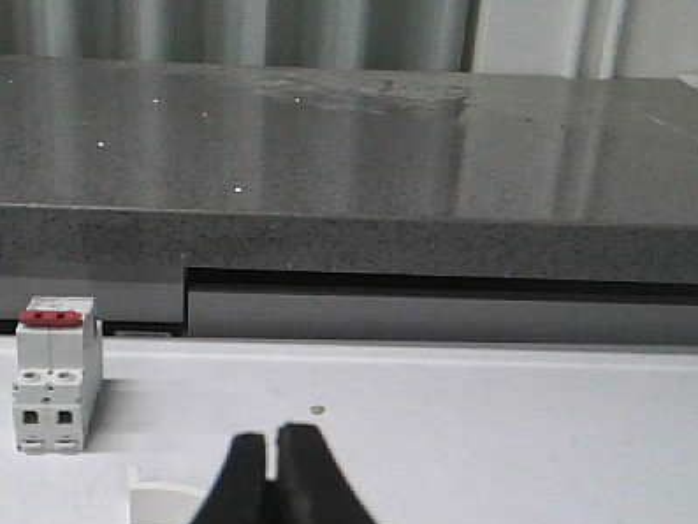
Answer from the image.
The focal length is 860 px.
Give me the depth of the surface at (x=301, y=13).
1096 mm
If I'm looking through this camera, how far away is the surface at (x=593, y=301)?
628 mm
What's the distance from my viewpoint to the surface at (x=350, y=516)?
90 mm
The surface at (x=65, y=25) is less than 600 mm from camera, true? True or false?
false
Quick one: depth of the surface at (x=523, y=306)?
624 mm
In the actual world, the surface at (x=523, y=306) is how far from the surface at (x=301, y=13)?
613 mm
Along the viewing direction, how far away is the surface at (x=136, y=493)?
411 mm
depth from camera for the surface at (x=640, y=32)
1142 mm
